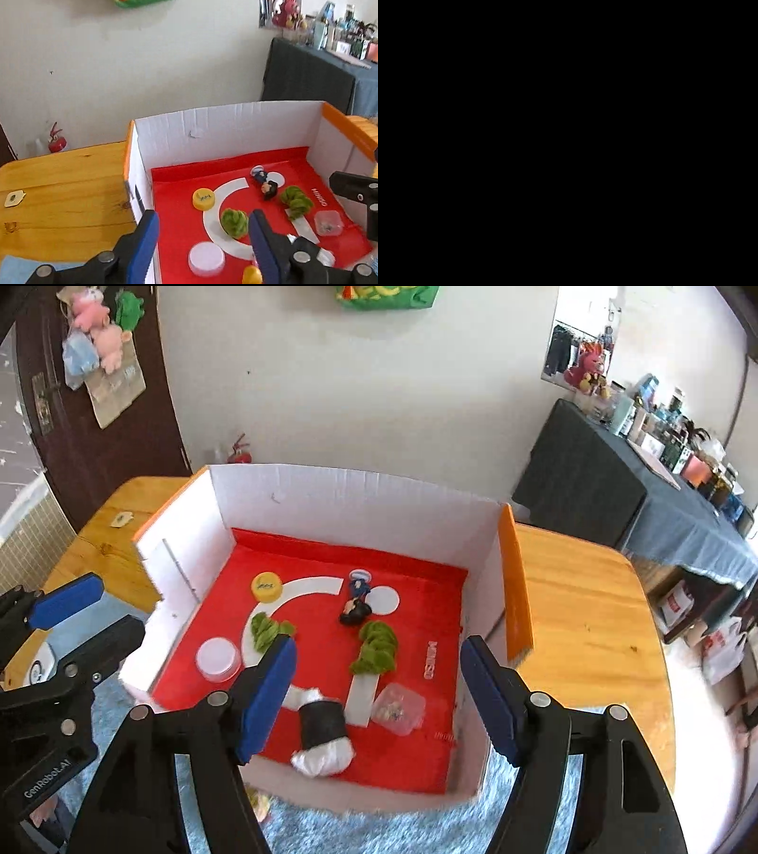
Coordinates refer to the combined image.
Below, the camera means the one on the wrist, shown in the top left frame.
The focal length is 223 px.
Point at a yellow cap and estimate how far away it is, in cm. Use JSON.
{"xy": [204, 198], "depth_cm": 28.4}
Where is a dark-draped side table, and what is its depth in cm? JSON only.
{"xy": [348, 81], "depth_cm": 69.3}
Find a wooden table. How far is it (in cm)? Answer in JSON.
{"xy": [58, 190], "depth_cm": 32.2}
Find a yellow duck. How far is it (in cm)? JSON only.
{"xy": [252, 277], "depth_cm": 19.0}
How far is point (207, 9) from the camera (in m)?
0.99
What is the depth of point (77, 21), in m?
0.85
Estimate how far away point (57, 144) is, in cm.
116.0
